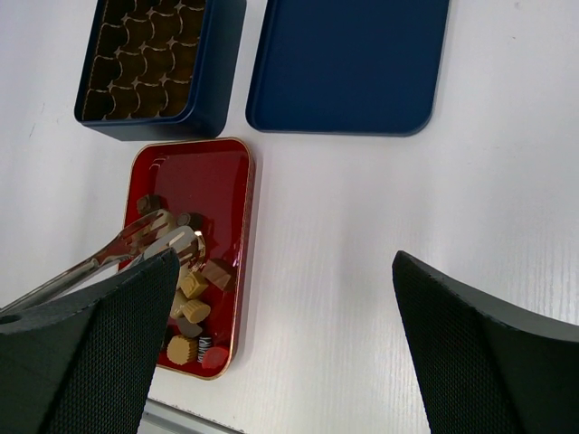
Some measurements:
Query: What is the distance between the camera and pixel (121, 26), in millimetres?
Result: 428
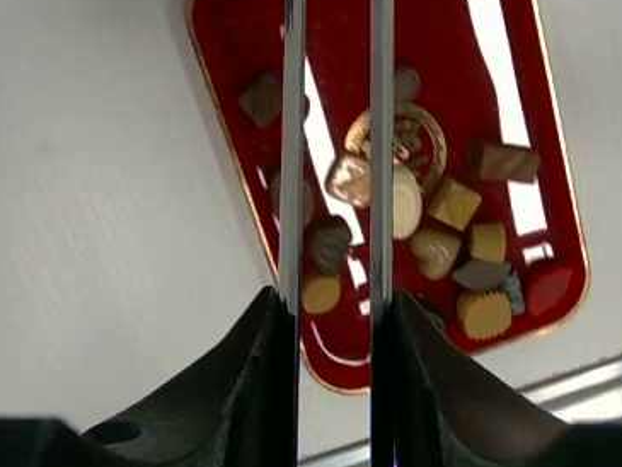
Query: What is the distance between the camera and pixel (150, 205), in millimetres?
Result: 357
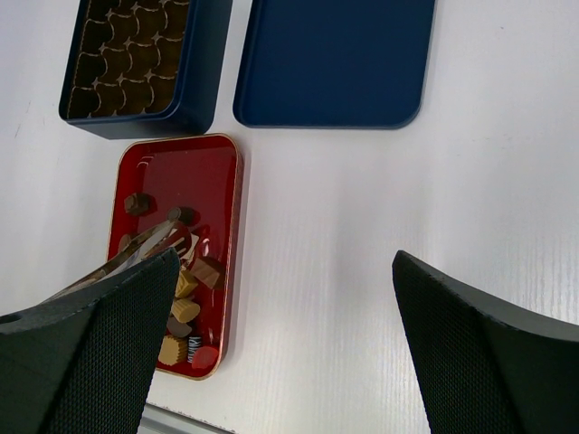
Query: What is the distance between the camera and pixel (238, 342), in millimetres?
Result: 333
